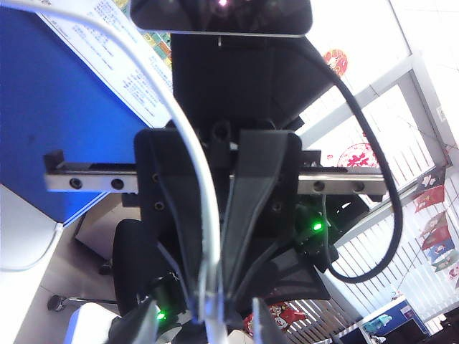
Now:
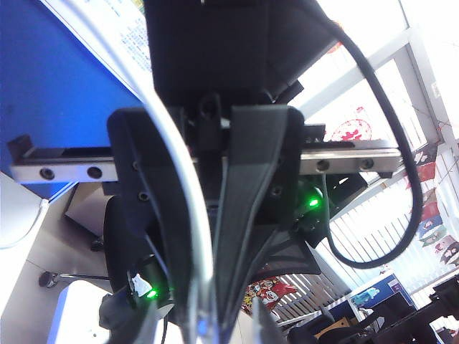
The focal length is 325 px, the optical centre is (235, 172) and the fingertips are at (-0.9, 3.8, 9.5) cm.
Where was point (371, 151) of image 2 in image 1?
[362, 176]
